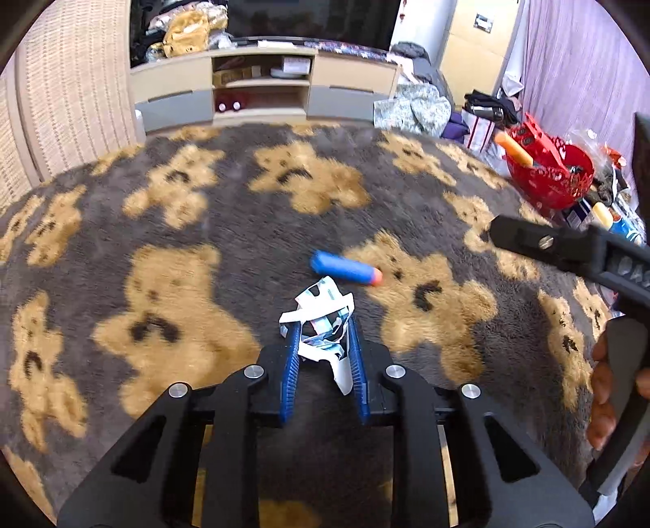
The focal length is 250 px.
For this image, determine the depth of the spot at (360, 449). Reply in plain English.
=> 3.8 in, roughly.
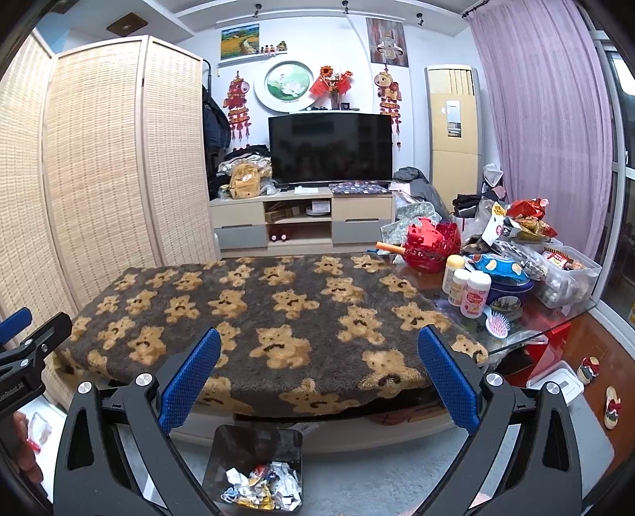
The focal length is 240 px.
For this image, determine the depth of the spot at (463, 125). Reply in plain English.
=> 59.5 in, roughly.
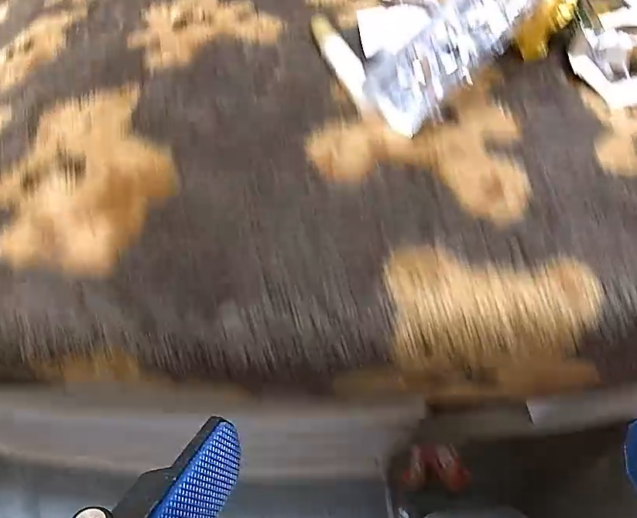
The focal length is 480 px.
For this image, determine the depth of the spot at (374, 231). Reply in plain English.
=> 6.9 in, roughly.
